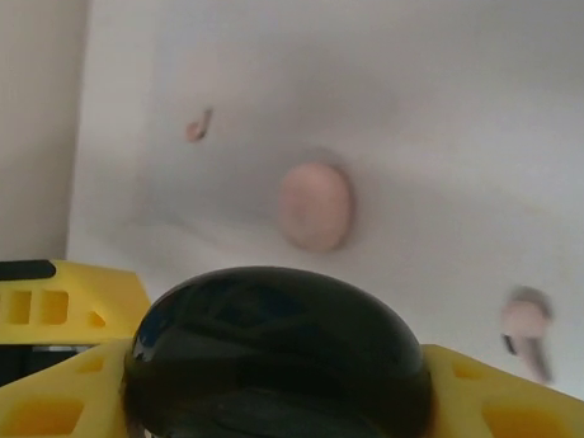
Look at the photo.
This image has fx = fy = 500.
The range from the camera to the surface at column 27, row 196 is 664 millimeters.
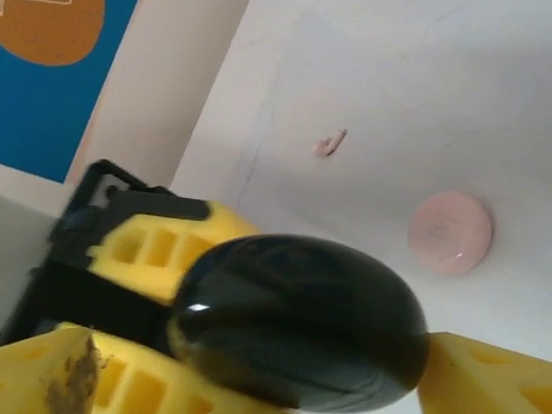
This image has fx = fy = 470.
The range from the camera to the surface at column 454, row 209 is 276 millimeters.
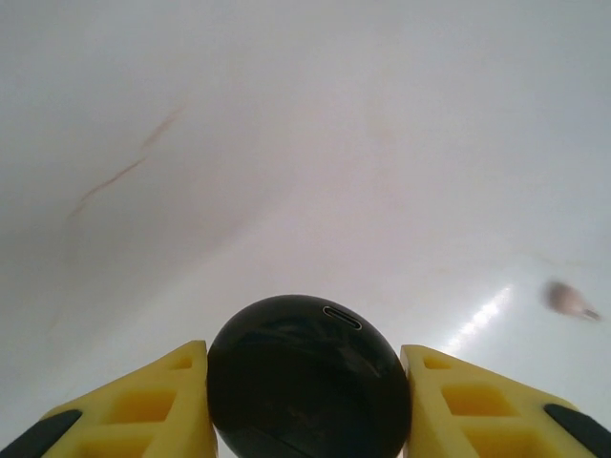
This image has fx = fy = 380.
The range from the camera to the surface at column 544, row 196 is 219 millimeters.
